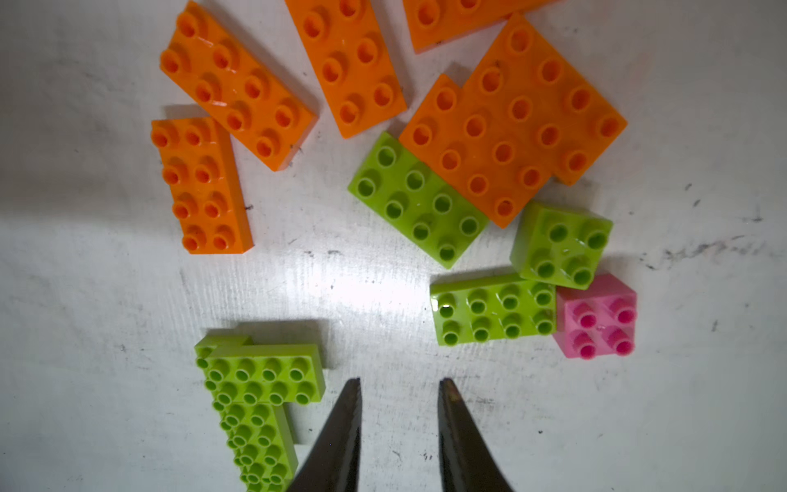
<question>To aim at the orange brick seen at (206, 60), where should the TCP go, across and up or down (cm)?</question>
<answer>left: 8.5cm and up: 10.1cm</answer>
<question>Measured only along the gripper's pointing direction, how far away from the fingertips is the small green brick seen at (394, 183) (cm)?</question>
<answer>6.6cm</answer>
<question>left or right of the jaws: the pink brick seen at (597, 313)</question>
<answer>right</answer>
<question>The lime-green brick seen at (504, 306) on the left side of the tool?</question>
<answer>nope</answer>
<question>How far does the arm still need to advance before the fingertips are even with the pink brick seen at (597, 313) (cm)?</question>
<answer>4.3cm</answer>
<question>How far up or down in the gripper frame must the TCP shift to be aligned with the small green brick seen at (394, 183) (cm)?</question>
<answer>up: 5.3cm</answer>
